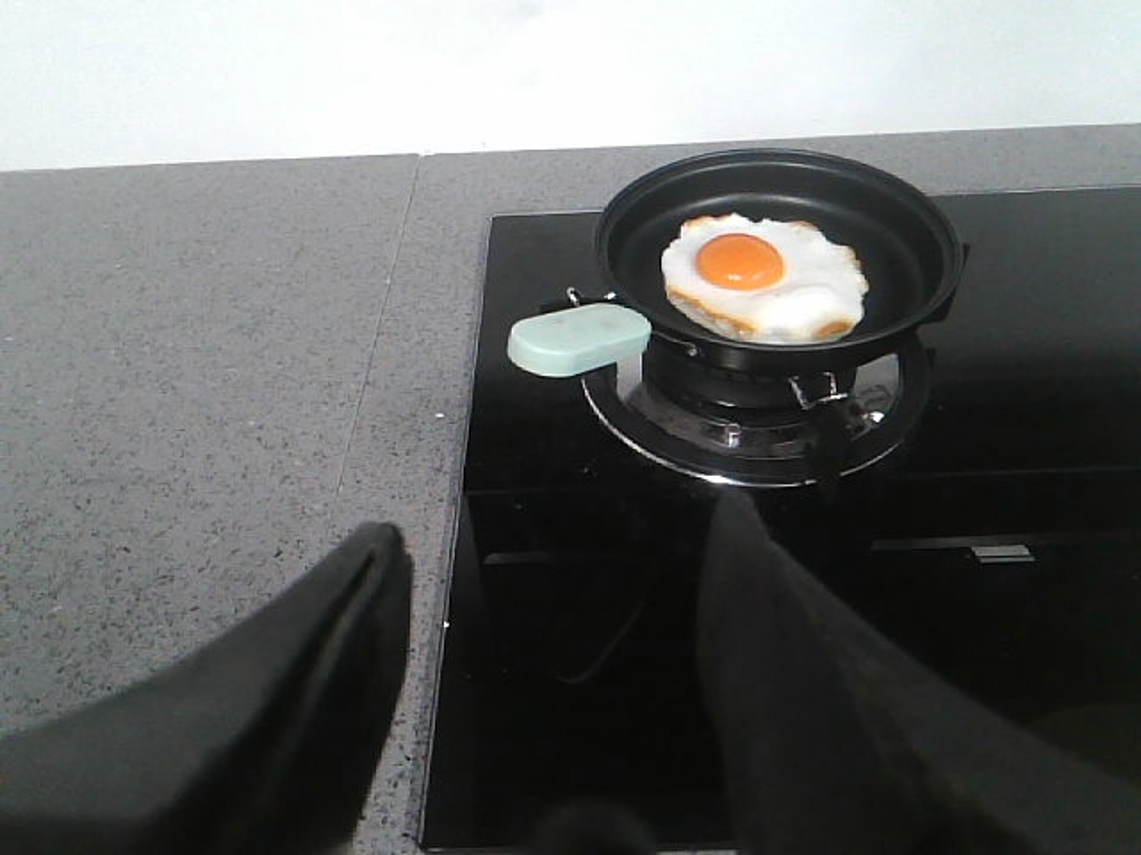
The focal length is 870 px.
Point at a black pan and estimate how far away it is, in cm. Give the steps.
Position in the image: (910, 250)
Opposite edges: (598, 262), (961, 262)
Apparent size = 961 - 598 = 363 px
Physical size ≈ 15.6 cm
Depth = focal length · physical size / apparent size = 870 · 15.6 / 363 = 37.4 cm
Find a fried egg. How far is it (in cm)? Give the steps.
Position in the image: (762, 284)
Opposite edges: (662, 269), (866, 292)
Apparent size = √((866 - 662)² + (292 - 269)²) = 205 px
Physical size ≈ 9.2 cm
Depth = focal length · physical size / apparent size = 870 · 9.2 / 205 = 39.0 cm
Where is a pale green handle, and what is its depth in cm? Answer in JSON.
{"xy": [567, 342], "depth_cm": 31.1}
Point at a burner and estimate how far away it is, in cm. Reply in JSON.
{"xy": [715, 440], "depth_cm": 40.8}
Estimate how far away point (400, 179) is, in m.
0.638
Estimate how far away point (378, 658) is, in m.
0.103
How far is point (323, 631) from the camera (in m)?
0.089
